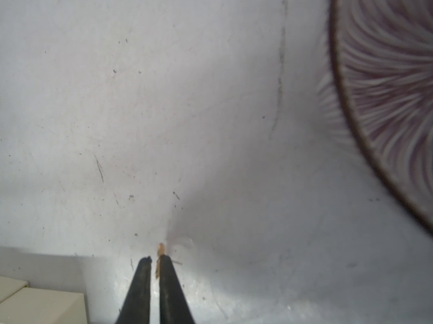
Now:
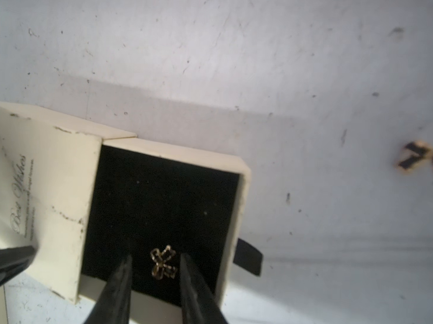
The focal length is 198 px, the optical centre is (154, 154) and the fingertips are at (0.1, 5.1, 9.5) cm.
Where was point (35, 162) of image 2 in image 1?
out of view
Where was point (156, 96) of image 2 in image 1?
[33, 252]
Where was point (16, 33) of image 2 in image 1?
out of view
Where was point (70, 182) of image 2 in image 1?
out of view
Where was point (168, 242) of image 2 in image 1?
out of view
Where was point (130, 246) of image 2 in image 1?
out of view
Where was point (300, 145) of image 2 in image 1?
[113, 273]
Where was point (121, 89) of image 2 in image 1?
[13, 250]
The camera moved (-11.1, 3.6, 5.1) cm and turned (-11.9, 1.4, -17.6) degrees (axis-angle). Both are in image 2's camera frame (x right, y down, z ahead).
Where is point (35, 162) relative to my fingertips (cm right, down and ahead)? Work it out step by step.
Same point in image 1: out of view, so can't triangulate
Depth by eye: about 9.5 cm
Right of the camera = (x - centre x) * depth / focal length = (35 - 154) * 9.5 / 198 = -5.7 cm
Down from the camera = (y - centre y) * depth / focal length = (162 - 154) * 9.5 / 198 = 0.4 cm
Offset = (right, down, depth) - fingertips = (-5.7, 0.4, 9.5) - (0.1, 5.1, 9.5) = (-5.8, -4.7, 0.0) cm
Would closing now pinch that exact spot? no
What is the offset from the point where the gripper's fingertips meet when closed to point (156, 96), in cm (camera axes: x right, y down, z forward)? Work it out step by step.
Same point in image 1: (33, 252)
Lens distortion: small
With the camera's turn undone = (33, 252) rotated by (11.9, -1.4, 17.6) degrees = (16, 168)
Disparity in x = 16 - 156 = -140 px
Pixels from centre = 16 - 154 = -138 px
Depth = (focal length * move right - pixels from centre * move ahead) / disparity = (198 * (-11.1) - (-138) * 5.1) / (-140) = (-2197.8 - (-703.8)) / (-140) = -1494 / (-140) = 10.7 cm
Right of the camera: about 0.1 cm
Down from the camera: about -2.9 cm
Offset = (right, down, depth) - fingertips = (0.1, -2.9, 10.7) - (0.1, 5.1, 9.5) = (0.0, -8.0, 1.2) cm
Would closing now pinch that exact spot? no
